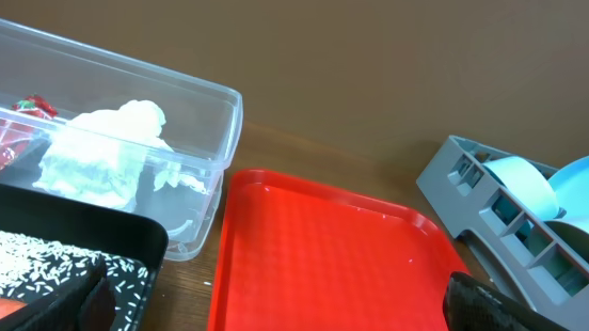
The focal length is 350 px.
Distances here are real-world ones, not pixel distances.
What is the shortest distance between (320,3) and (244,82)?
0.167m

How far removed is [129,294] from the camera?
256 millimetres

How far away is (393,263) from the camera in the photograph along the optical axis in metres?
0.404

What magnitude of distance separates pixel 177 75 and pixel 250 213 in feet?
0.587

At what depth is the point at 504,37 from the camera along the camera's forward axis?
1.787ft

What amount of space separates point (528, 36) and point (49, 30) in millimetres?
735

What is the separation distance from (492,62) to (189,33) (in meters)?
0.480

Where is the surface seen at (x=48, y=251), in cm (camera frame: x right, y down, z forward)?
(-19.3, 6.7, 26.0)

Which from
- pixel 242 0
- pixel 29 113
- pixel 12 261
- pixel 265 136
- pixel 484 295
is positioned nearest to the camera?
pixel 484 295

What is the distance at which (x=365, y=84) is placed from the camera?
0.574m

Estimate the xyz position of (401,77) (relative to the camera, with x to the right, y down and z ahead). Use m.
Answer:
(0.174, -0.143, 0.570)

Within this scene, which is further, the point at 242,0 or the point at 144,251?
the point at 242,0

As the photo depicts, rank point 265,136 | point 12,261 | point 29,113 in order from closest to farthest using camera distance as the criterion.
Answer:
point 12,261, point 29,113, point 265,136

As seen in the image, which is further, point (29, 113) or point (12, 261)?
point (29, 113)

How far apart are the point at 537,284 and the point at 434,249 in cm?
11.2

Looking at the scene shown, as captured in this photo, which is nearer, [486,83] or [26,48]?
[26,48]

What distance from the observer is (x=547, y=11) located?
527mm

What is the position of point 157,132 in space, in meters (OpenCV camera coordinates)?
(-0.144, -0.034, 0.358)

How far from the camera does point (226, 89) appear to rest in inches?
15.93

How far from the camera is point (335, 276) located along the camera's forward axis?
0.354 metres

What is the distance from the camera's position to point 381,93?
0.583 metres

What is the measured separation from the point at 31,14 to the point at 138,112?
327mm

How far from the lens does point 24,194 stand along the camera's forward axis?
0.252m
